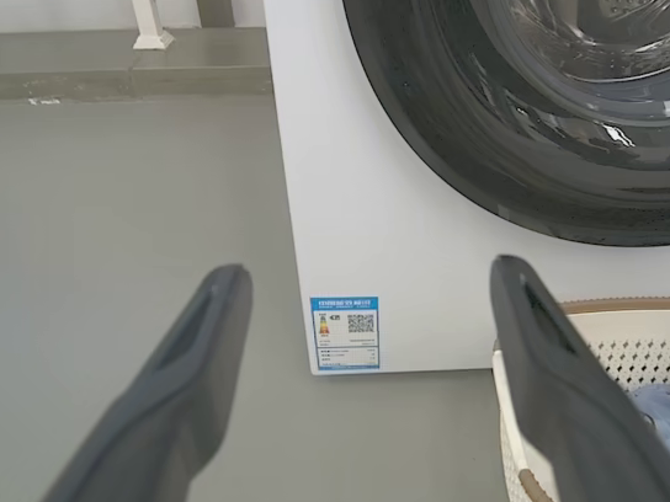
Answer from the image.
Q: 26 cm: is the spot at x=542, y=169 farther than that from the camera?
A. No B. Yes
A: B.
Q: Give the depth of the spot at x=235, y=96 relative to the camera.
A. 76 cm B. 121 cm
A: B.
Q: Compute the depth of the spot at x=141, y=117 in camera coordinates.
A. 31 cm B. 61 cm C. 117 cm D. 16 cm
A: C.
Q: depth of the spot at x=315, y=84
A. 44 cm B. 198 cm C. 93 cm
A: A.
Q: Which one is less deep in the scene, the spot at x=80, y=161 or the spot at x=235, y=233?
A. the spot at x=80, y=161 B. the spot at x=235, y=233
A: B.
